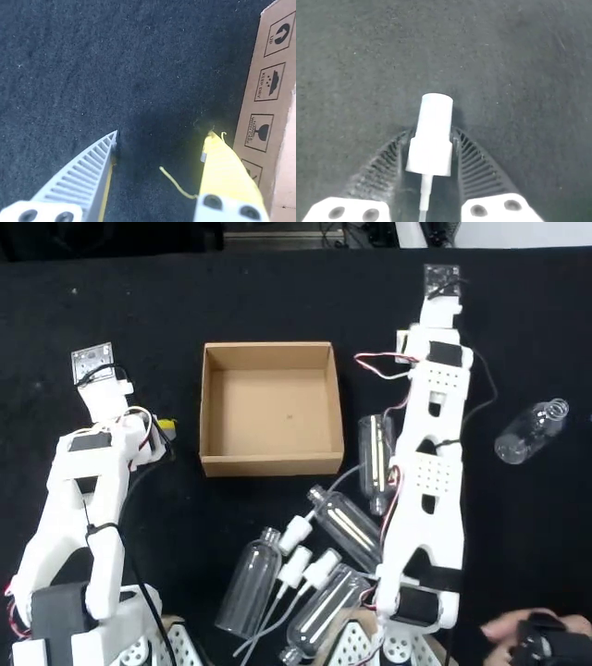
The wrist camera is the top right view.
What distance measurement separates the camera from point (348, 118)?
13.0 cm

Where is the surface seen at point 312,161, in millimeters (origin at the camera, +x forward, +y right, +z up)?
(125, -77, -30)

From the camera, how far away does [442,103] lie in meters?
0.114

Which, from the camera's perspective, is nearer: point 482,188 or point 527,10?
point 482,188

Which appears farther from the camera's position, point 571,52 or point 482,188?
point 571,52

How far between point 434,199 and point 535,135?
2.89 inches

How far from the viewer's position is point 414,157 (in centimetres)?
10.7

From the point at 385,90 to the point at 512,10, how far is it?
10.4 cm

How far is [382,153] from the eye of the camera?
0.103 metres

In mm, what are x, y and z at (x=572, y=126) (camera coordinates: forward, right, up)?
(138, 82, -10)

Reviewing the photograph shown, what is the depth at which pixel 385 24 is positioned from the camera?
14.2 cm

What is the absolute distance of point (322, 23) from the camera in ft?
0.457

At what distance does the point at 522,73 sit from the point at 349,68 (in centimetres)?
11.3

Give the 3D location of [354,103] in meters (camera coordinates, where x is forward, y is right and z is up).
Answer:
(0.132, -0.056, 0.005)

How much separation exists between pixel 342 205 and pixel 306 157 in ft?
0.216

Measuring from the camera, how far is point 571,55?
14.6cm

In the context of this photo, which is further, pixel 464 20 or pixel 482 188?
pixel 464 20

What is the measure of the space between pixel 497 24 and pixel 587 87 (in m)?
0.073

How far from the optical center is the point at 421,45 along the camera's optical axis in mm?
141

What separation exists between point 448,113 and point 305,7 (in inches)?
4.73

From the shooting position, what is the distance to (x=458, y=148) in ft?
0.362
